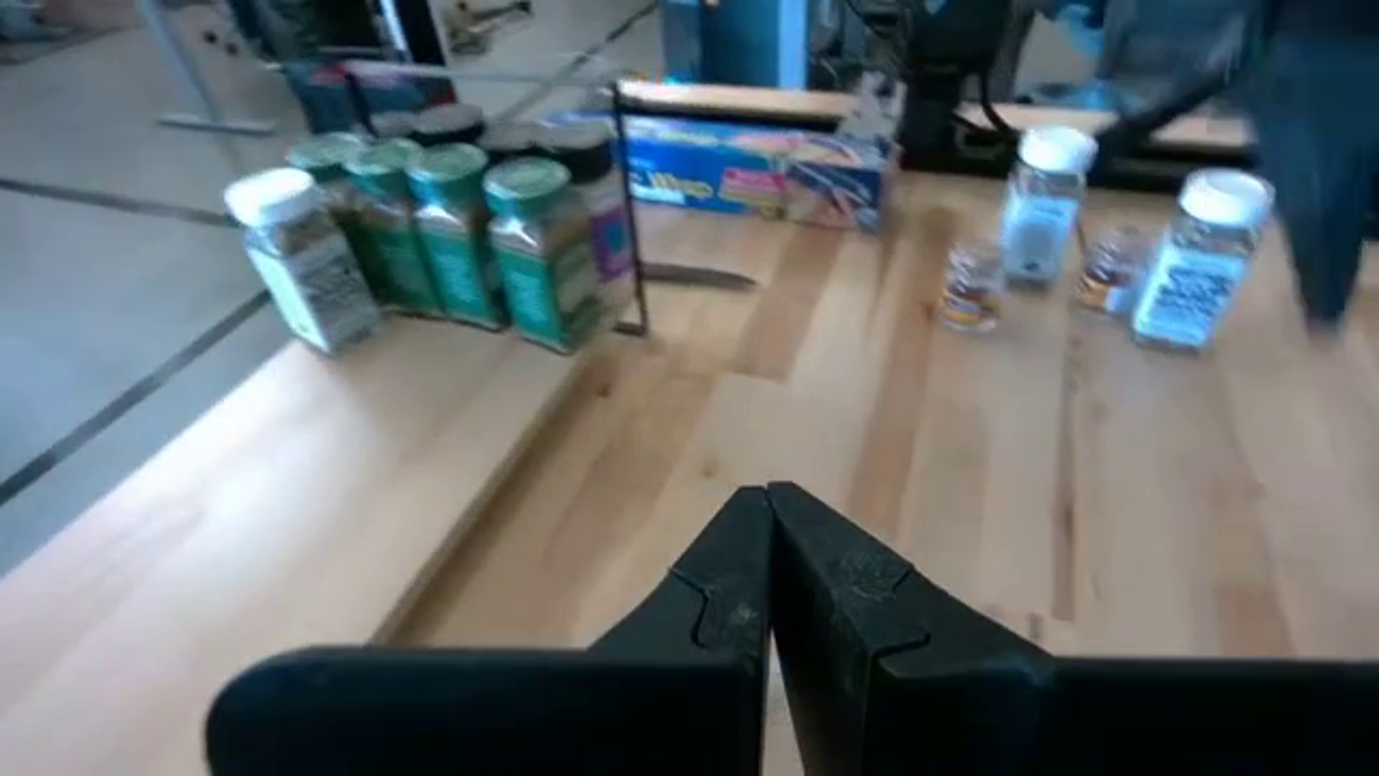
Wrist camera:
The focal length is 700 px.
### For a robot that picked up the smooth round lid at pixel 1056,147, which way would it carry it to reach the green lid at pixel 528,182, left or right in the frame?
left

### Centring the white lid at pixel 270,197 horizontally in the frame: does it need to travel right or left?
right

### Which side of the white-lidded jar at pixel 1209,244 is the white lid at pixel 270,197 on in the image, left or right?
left

